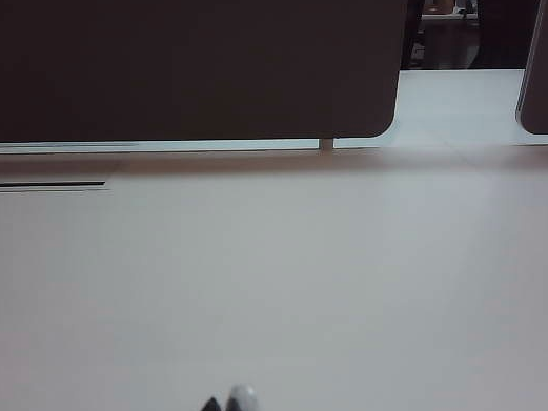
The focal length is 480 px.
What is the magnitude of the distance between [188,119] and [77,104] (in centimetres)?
16.3

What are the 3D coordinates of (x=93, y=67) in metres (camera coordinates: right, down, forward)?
(-0.256, -0.195, 0.686)

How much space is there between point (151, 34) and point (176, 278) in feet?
1.27

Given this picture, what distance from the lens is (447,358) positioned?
0.34 metres

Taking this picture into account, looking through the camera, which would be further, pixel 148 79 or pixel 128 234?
pixel 148 79

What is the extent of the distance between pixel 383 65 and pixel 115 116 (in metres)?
0.40

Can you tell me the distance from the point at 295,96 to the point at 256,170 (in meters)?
0.13

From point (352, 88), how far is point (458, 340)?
0.45 meters

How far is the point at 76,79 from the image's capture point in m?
0.69

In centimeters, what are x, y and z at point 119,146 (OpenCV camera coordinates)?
(-25.2, -9.6, 78.5)

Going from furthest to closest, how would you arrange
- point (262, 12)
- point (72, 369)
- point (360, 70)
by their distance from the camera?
point (360, 70) > point (262, 12) > point (72, 369)

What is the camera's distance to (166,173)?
2.226 feet

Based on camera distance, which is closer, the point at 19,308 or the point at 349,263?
the point at 19,308

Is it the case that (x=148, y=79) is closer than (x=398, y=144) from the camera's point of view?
Yes

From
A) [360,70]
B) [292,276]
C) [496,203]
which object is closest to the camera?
[292,276]

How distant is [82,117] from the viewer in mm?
720

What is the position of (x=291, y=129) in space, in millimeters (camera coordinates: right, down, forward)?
(28, -117, 742)

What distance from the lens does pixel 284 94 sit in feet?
2.35

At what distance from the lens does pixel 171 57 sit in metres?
0.68

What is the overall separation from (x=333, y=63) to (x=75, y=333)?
0.51 meters

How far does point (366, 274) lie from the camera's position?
44.3 cm

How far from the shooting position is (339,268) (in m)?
0.45

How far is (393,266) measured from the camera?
456 millimetres
